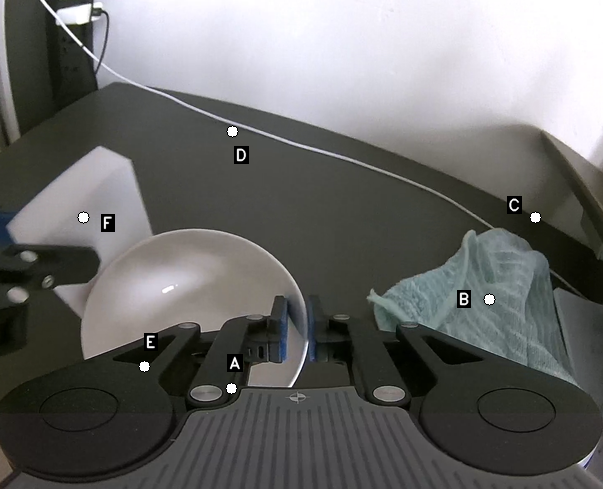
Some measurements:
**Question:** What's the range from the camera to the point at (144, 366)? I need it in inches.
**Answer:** 2.5 in

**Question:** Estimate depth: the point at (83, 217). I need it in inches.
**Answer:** 4.5 in

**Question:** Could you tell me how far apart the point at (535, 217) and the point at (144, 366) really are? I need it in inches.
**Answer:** 20.9 in

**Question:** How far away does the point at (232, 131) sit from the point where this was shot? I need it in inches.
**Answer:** 14.8 in

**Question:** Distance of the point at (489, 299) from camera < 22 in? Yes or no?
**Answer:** yes

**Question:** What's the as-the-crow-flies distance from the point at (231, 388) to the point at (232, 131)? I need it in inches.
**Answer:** 14.6 in

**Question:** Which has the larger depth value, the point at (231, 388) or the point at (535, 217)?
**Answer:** the point at (535, 217)

